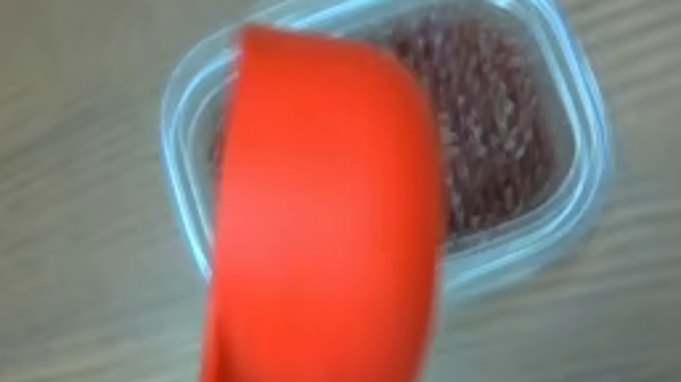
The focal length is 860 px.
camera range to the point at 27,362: 40.5 cm
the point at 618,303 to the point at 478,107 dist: 10.4 cm
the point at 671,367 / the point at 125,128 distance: 26.3 cm
